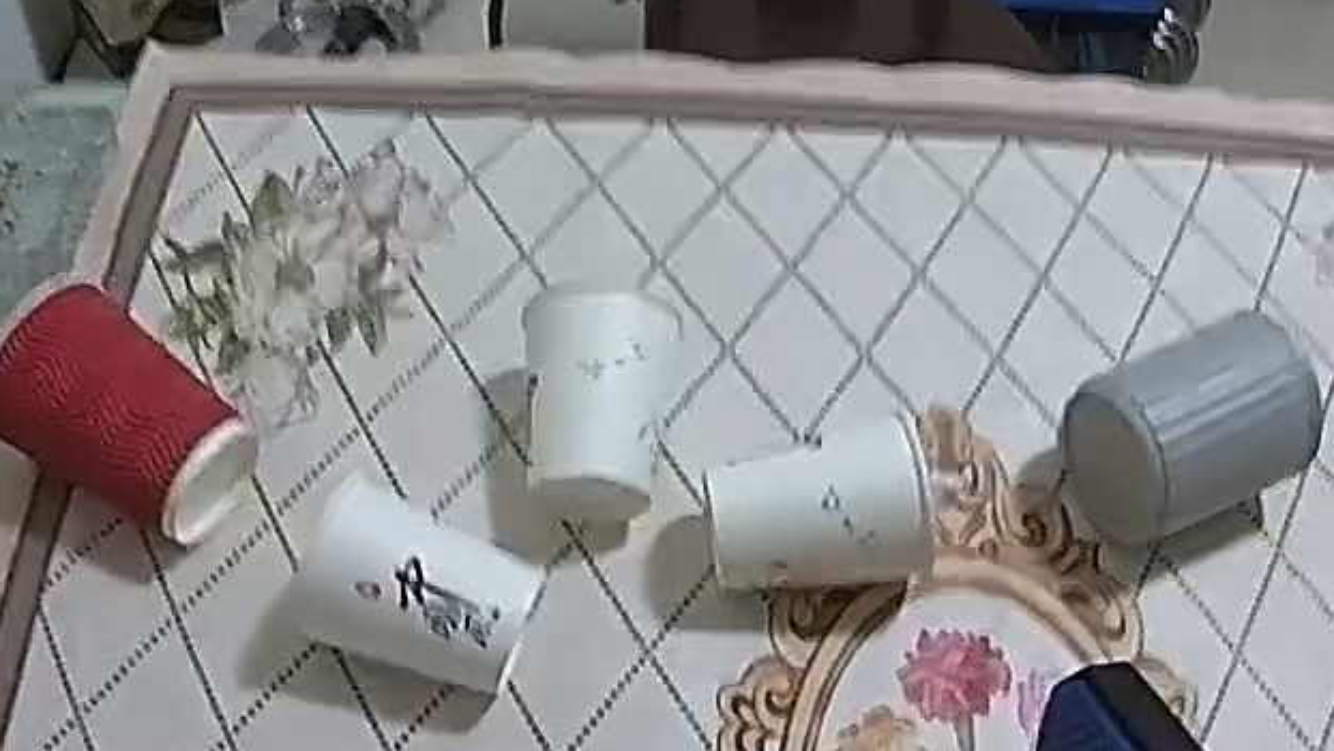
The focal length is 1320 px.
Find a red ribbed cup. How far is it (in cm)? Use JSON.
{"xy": [78, 393], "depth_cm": 54.5}
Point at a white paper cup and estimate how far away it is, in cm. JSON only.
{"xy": [425, 597], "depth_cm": 49.5}
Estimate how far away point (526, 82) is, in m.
0.76
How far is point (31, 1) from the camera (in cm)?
118.1
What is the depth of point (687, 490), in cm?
58.3
